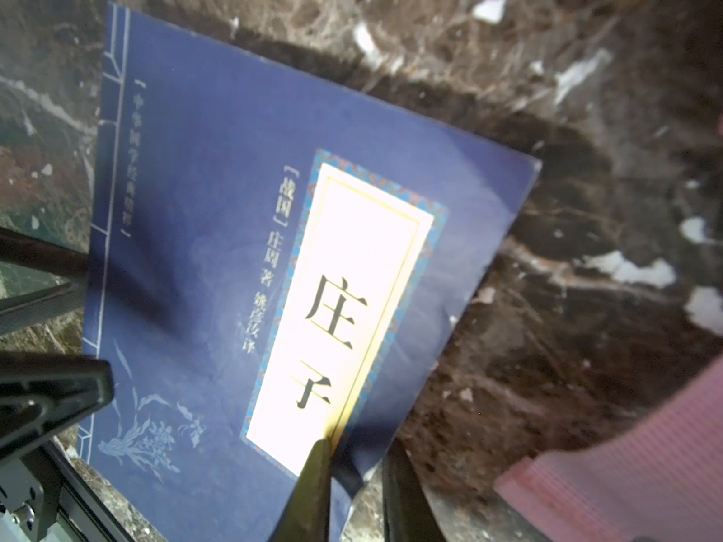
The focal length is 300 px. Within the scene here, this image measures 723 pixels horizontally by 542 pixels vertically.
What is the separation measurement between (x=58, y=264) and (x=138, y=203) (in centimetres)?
5.1

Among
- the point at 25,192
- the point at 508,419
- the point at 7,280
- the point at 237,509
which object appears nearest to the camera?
the point at 508,419

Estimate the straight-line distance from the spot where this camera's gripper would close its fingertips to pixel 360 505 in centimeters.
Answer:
2.6

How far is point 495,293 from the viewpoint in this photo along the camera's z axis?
78mm

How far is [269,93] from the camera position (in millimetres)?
78

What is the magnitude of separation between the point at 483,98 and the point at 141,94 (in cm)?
9.8

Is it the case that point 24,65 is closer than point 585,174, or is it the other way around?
point 585,174

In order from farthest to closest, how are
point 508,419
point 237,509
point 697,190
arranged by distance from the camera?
1. point 237,509
2. point 508,419
3. point 697,190

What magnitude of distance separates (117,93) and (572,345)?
14.7cm

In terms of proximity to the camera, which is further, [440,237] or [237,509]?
[237,509]

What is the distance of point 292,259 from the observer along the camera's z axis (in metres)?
0.085

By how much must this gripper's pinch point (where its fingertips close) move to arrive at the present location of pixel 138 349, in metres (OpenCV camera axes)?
(-0.083, -0.025, 0.022)

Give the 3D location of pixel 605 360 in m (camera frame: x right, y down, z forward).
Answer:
(0.057, 0.019, 0.071)

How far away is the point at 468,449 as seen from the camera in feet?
0.284

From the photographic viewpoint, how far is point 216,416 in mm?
106

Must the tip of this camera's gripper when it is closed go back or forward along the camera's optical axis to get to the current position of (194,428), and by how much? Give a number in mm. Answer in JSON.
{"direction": "forward", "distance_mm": 19}

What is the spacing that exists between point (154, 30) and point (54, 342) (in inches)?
6.64

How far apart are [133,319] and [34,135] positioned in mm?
101

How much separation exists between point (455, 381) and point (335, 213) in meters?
0.054

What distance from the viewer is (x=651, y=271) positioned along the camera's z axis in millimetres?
66

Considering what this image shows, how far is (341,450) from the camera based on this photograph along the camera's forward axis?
0.295 feet

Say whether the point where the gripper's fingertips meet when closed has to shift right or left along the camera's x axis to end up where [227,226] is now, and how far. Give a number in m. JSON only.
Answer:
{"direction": "left", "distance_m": 0.037}

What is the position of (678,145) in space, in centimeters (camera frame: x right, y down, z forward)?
(6.2, -2.3, 6.1)

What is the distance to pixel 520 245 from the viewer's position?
0.242ft

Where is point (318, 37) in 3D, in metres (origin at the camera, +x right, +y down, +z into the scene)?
(-0.012, -0.059, 0.083)

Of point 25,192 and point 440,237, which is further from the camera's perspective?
point 25,192

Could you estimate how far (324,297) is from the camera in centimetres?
8.3
